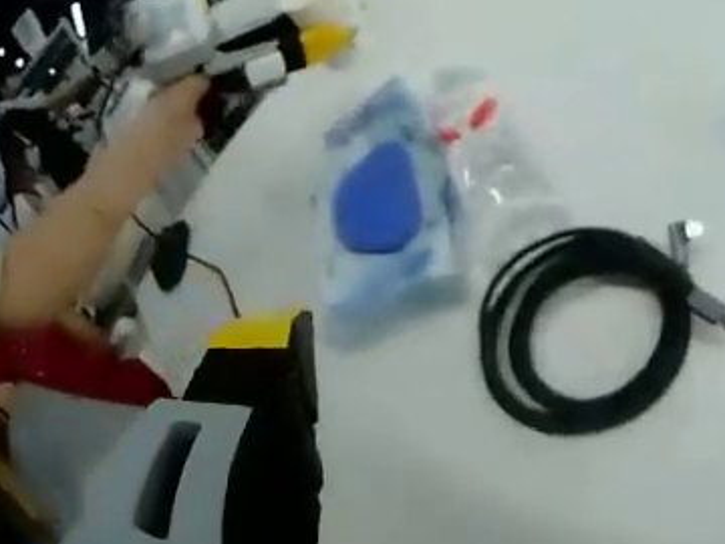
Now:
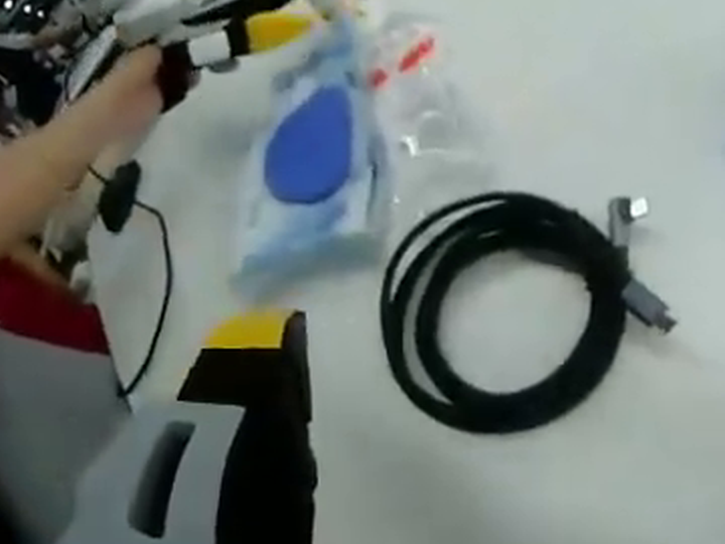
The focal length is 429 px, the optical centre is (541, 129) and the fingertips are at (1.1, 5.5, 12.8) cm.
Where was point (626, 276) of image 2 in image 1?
[689, 286]
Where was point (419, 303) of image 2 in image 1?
[510, 330]
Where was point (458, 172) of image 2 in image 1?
[534, 215]
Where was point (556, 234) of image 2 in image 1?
[627, 259]
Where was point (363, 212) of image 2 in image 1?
[446, 257]
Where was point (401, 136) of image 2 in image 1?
[487, 189]
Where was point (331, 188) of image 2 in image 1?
[406, 237]
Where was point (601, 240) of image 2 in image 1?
[665, 260]
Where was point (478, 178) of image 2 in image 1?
[553, 219]
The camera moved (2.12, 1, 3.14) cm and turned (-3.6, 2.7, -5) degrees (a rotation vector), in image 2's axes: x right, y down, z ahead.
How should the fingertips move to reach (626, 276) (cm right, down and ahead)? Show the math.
Same point in image 1: (689, 286)
Lens distortion: too large to triangulate
Depth ≈ 15.3 cm
Right of the camera ≈ 3.2 cm
Down from the camera ≈ 5.5 cm
Offset = (right, down, depth) - fingertips = (3.2, 5.5, 15.3) - (1.1, 5.5, 12.8) = (2.1, 0.0, 2.5) cm
Would the fingertips close on that exact spot? no
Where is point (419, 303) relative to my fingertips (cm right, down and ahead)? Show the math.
Same point in image 1: (510, 330)
Lens distortion: too large to triangulate
Depth ≈ 17.5 cm
Right of the camera ≈ -5.5 cm
Down from the camera ≈ 7.8 cm
Offset = (right, down, depth) - fingertips = (-5.5, 7.8, 17.5) - (1.1, 5.5, 12.8) = (-6.6, 2.3, 4.7) cm
Would the fingertips close on that exact spot? no
